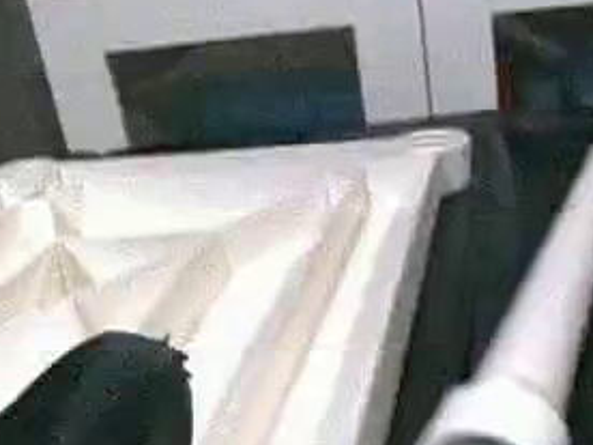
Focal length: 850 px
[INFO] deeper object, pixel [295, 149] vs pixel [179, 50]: pixel [179, 50]
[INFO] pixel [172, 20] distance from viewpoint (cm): 92.2
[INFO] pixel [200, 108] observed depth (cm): 96.0
